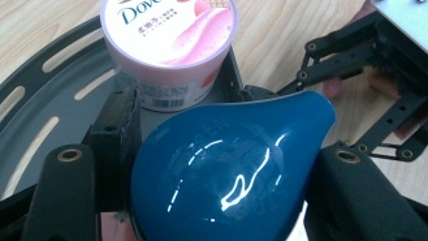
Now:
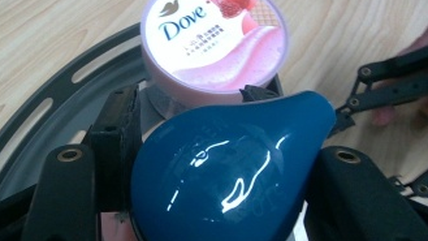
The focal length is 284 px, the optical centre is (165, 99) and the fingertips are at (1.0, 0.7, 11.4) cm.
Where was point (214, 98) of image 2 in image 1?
[169, 74]
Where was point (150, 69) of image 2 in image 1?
[111, 52]
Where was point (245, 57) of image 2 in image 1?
[197, 36]
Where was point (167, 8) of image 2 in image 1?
out of view
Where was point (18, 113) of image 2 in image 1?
out of view
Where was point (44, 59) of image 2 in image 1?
[18, 53]
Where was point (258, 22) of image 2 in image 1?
[209, 5]
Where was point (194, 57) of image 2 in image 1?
[150, 38]
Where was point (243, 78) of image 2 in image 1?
[195, 54]
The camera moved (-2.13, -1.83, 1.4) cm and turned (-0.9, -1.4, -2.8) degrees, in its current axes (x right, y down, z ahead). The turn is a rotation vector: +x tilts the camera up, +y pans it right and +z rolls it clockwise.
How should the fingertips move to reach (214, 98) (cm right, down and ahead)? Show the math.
Match in image 1: (169, 74)
Lens distortion: small
Without the rotation = (169, 74) rotated by (0.9, 1.4, 2.8) degrees = (177, 70)
Shift in x = 177 - 214 = -37 px
Pixels from centre = 177 - 165 = 12 px
Depth = (focal length × move right - pixels from centre × move ahead) / shift = (284 × (-2.13) - 12 × 1.4) / (-37) = (-604.92 - 16.8) / (-37) = -621.72 / (-37) = 16.8 cm
Right of the camera = (x - centre x) × depth / focal length = (214 - 165) × 16.8 / 284 = 2.9 cm
Down from the camera = (y - centre y) × depth / focal length = (98 - 99) × 16.8 / 284 = -0.1 cm
Offset = (right, down, depth) - fingertips = (2.9, -0.1, 16.8) - (1.0, 0.7, 11.4) = (1.9, -0.8, 5.4) cm
Between the fingers? no
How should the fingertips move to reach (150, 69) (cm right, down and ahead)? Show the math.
Match in image 1: (111, 52)
Lens distortion: small
Without the rotation = (111, 52) rotated by (0.9, 1.4, 2.8) degrees = (120, 45)
Shift in x = 120 - 150 = -30 px
Pixels from centre = 120 - 165 = -45 px
Depth = (focal length × move right - pixels from centre × move ahead) / shift = (284 × (-2.13) - (-45) × 1.4) / (-30) = (-604.92 - (-63)) / (-30) = -541.92 / (-30) = 18.1 cm
Right of the camera = (x - centre x) × depth / focal length = (150 - 165) × 18.1 / 284 = -1.0 cm
Down from the camera = (y - centre y) × depth / focal length = (69 - 99) × 18.1 / 284 = -1.9 cm
Offset = (right, down, depth) - fingertips = (-1.0, -1.9, 18.1) - (1.0, 0.7, 11.4) = (-2.0, -2.6, 6.7) cm
Between the fingers? no
